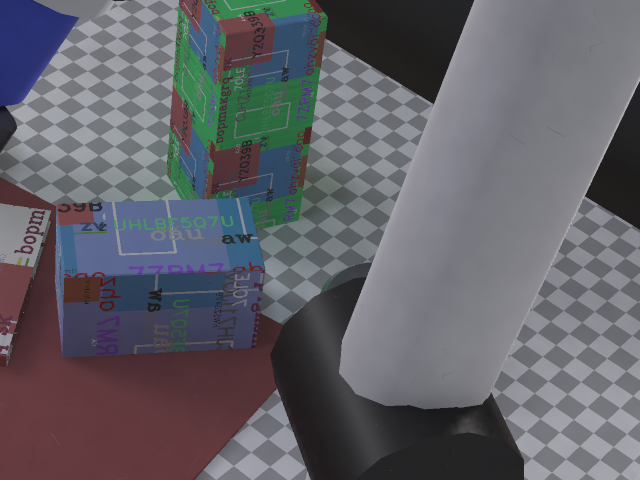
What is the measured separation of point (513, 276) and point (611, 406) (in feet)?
1.263

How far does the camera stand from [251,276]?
3.515ft

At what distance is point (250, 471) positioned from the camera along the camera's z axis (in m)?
1.045

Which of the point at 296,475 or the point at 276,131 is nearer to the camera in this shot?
the point at 296,475

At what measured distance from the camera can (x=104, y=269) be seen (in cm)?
105.2

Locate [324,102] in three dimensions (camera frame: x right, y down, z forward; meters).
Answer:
(0.003, -0.106, 1.323)

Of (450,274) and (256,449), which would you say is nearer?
(450,274)

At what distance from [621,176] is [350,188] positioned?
0.211m

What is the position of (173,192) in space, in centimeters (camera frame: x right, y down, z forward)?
(-10.5, -3.4, 122.5)

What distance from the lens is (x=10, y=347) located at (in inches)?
42.99

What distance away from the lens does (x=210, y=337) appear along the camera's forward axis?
1.103m

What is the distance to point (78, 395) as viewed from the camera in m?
1.070

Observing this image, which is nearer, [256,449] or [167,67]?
[256,449]

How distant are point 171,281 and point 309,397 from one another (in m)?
0.237

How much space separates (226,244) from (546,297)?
245 mm

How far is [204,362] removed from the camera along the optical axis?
1103mm

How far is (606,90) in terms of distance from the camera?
698 millimetres
